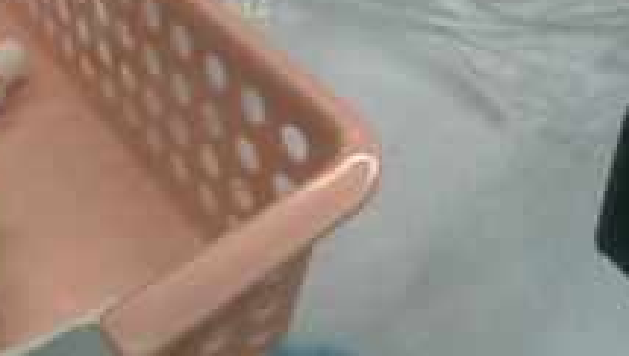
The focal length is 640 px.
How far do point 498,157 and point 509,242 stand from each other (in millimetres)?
39

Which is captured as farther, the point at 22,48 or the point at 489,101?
the point at 489,101

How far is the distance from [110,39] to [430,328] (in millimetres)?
134

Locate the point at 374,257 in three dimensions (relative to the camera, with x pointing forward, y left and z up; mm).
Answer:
(211, -19, -26)

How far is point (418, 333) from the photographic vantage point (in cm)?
19.5

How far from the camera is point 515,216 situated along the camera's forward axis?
230 mm

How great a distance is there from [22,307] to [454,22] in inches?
8.79

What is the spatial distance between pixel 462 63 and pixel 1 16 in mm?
202

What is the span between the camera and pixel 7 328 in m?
0.175

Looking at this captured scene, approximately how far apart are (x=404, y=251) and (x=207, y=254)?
0.119m

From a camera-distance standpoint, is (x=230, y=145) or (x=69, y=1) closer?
(x=230, y=145)

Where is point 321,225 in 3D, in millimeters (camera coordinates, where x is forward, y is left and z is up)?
(113, -1, -8)

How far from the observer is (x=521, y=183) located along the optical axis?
0.241m

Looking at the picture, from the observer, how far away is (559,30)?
12.13 inches

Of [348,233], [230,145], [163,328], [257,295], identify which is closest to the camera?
[163,328]

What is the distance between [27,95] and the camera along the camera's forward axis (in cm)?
23.6

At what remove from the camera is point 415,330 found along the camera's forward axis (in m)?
0.195

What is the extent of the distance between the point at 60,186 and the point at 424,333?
127 mm

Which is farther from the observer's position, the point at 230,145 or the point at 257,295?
the point at 230,145

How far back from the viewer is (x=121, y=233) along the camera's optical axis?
7.91 inches

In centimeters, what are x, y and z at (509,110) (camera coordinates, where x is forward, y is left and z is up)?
(26.7, -7.8, 2.8)

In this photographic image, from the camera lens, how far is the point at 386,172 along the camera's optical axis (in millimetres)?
236

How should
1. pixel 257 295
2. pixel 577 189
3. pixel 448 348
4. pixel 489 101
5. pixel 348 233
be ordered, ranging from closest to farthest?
pixel 257 295, pixel 448 348, pixel 348 233, pixel 577 189, pixel 489 101
